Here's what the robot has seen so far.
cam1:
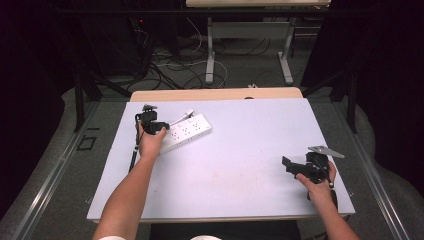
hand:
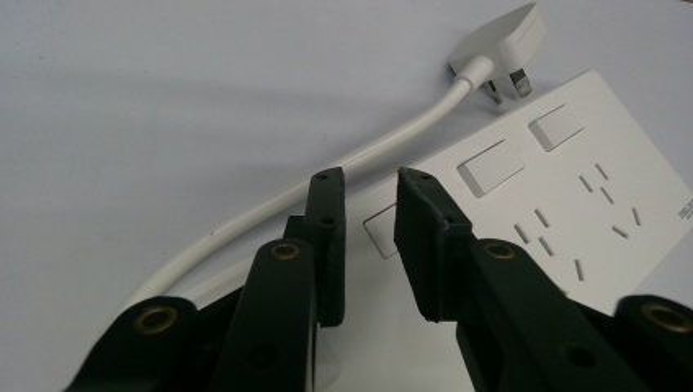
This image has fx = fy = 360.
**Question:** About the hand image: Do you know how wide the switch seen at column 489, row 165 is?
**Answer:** 14 mm

